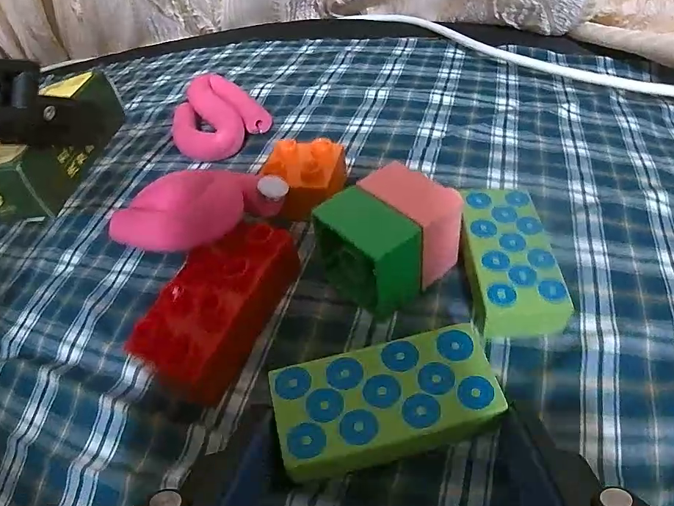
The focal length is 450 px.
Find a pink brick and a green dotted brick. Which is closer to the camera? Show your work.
Pink brick: at (434, 205), depth ≈ 13.9 cm
Green dotted brick: at (413, 394), depth ≈ 11.4 cm
Depths: 11.4 < 13.9
Closer: green dotted brick
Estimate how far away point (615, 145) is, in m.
0.215
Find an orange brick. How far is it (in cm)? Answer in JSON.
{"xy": [311, 169], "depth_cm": 16.9}
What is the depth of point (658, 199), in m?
0.184
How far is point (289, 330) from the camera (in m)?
0.148
